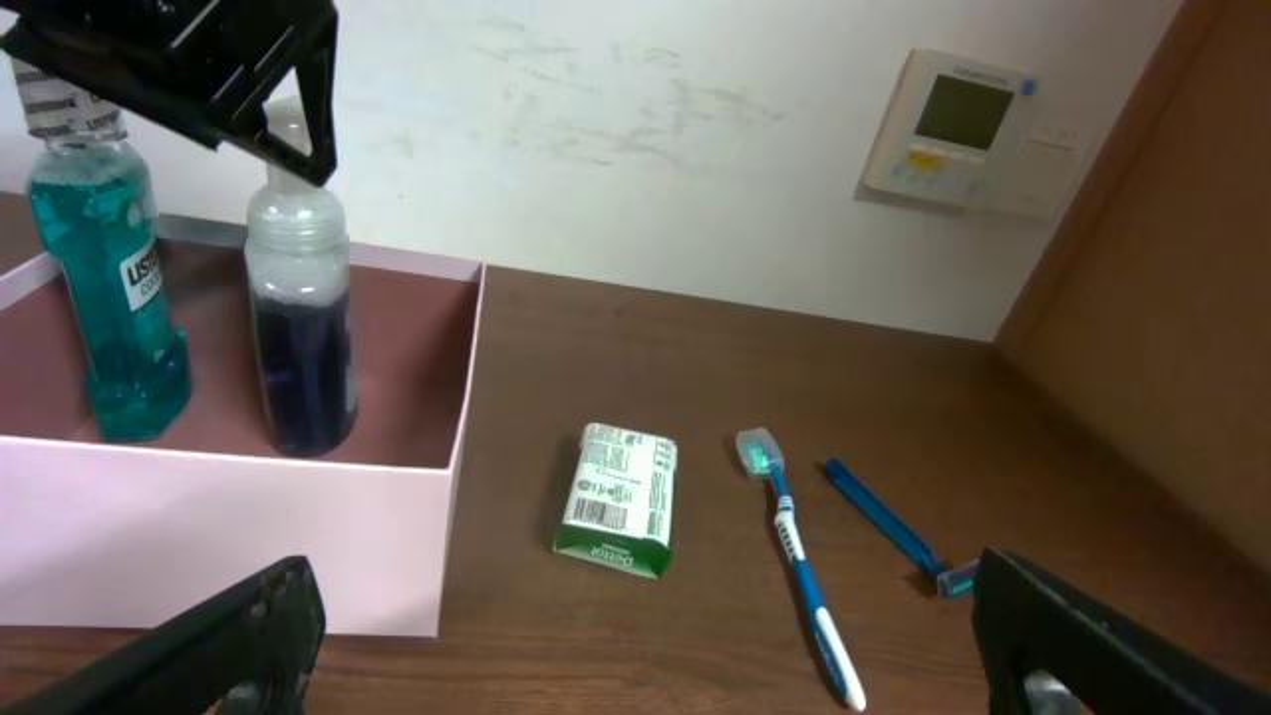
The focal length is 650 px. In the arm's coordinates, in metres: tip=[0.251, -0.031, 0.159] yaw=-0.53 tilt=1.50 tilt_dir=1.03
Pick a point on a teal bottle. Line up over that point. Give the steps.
Teal bottle: pixel (110, 279)
Where the gripper would land: below the image
Error right in the image: about -0.217 m
Error up in the image: about 0.193 m
Image right, in the arm's axes = (cos(yaw), sin(yaw)) = (cos(-0.53), sin(-0.53)) = (0.863, -0.506)
Image up, in the arm's axes = (-sin(yaw), cos(yaw)) = (0.506, 0.863)
Move = error right * image right + error up * image up = -0.217 * (0.863, -0.506) + 0.193 * (0.506, 0.863) = (-0.090, 0.276) m
Target = tip + move = (0.251, -0.031) + (-0.090, 0.276) = (0.161, 0.245) m
Distance to move = sqrt((-0.090)^2 + 0.276^2) = 0.290 m
Lined up already (within 0.02 m)? 0.290 >= 0.02, so no
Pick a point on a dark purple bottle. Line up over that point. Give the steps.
Dark purple bottle: pixel (300, 358)
Where the gripper would land: below the image
Error right in the image: about -0.141 m
Error up in the image: about 0.205 m
Image right, in the arm's axes = (cos(yaw), sin(yaw)) = (cos(-0.53), sin(-0.53)) = (0.863, -0.506)
Image up, in the arm's axes = (-sin(yaw), cos(yaw)) = (0.506, 0.863)
Move = error right * image right + error up * image up = -0.141 * (0.863, -0.506) + 0.205 * (0.506, 0.863) = (-0.018, 0.248) m
Target = tip + move = (0.251, -0.031) + (-0.018, 0.248) = (0.233, 0.217) m
Distance to move = sqrt((-0.018)^2 + 0.248^2) = 0.249 m
Lined up already (within 0.02 m)? 0.249 >= 0.02, so no
